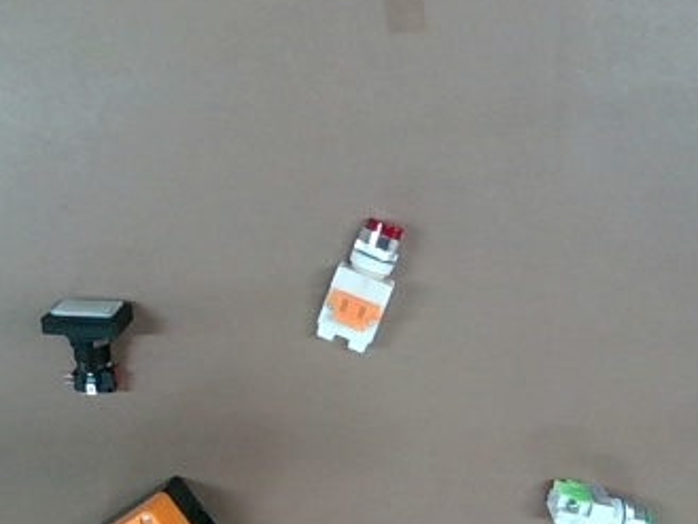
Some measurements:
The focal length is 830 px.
Check: pixel (654, 247) nearer than 9 inches to camera?
no
How far do you reckon pixel (580, 3) is from pixel (342, 56)?
5.7 inches
what's the real distance pixel (595, 11) to pixel (684, 185)
4.7 inches
I'd like the distance from the camera to pixel (342, 56).
20.5 inches
How much distance separates the camera from pixel (60, 399)?
22.3 inches
how far pixel (60, 399) from pixel (215, 418)
4.3 inches
Check: pixel (215, 418) nearer than 50 inches to camera?
yes
